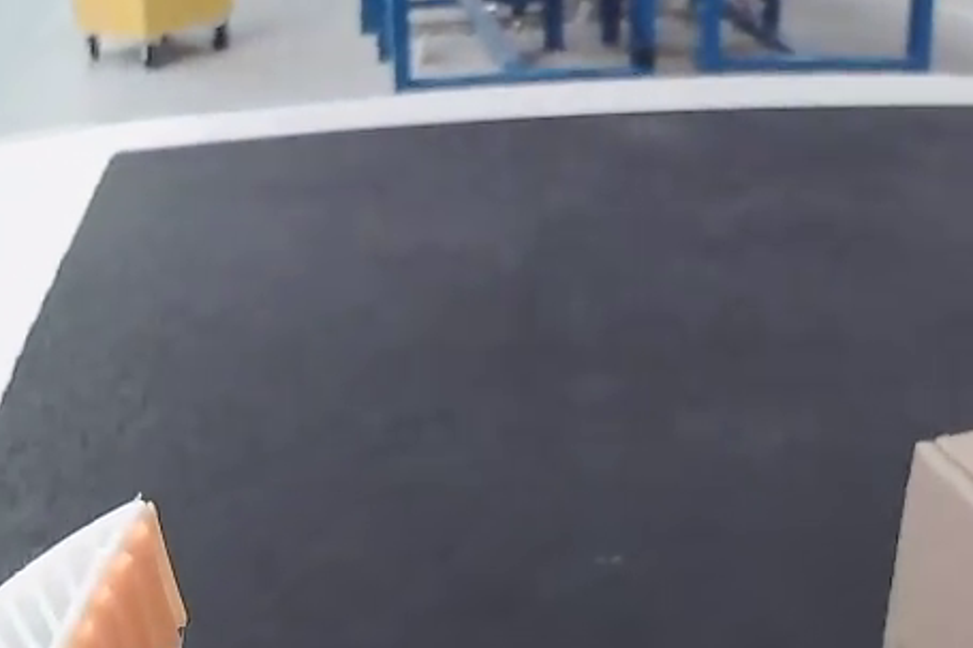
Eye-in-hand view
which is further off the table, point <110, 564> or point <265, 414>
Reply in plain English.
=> Of point <110, 564> and point <265, 414>, point <110, 564> is higher.
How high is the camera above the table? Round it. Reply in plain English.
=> The camera is 0.28 m above the table.
